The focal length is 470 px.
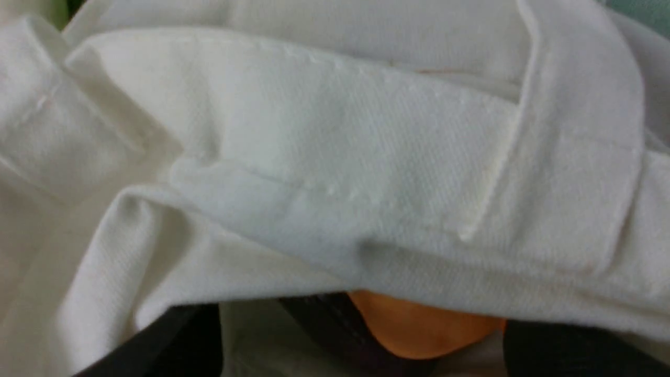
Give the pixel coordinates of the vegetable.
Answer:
[419,329]

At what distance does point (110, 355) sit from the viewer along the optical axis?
0.09 m

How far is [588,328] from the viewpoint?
8.9cm

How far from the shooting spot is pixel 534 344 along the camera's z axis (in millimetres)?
101

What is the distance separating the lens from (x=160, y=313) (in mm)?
107
